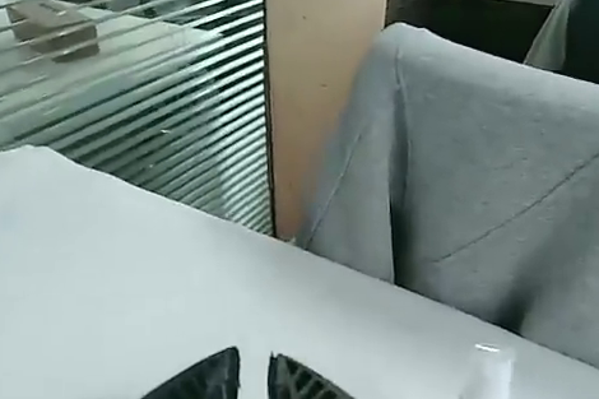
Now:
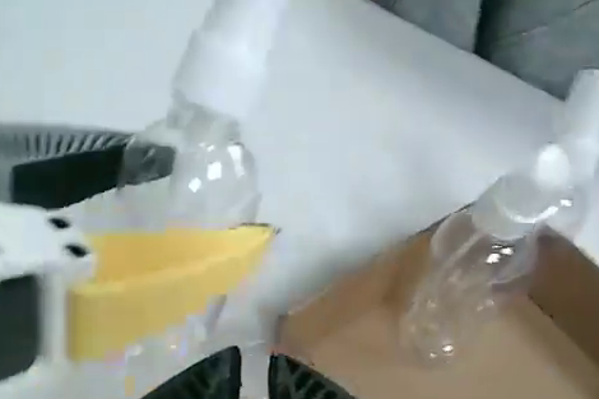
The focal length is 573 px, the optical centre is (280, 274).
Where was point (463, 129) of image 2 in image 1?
[395, 357]
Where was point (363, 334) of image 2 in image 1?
out of view
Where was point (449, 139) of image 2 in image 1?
[383, 370]
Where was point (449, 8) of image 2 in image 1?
[364, 246]
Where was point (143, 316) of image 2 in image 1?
out of view
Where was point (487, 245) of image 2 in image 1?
out of view
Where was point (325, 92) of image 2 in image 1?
[261, 335]
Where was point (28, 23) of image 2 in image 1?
out of view
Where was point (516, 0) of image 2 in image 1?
[421, 237]
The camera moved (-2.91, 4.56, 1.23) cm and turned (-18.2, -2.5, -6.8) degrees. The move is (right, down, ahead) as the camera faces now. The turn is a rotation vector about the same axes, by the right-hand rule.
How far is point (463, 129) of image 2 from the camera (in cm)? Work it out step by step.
Match in image 1: (395, 357)
Lens distortion: small
With the camera's turn undone = (395, 357) rotated by (18.2, 2.5, 6.8) degrees = (422, 189)
Disparity in y = 189 - 129 = 60 px
Pixels from centre = 189 - 274 = -85 px
Depth = (focal length · move down - pixels from centre · move ahead) / disparity = (573 · 4.56 - (-85) · 1.23) / 60 = (2612.88 - (-104.55)) / 60 = 2717.43 / 60 = 45.3 cm
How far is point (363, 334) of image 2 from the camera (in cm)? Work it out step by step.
Match in image 1: out of view, so can't triangulate
Depth ≈ 33.7 cm
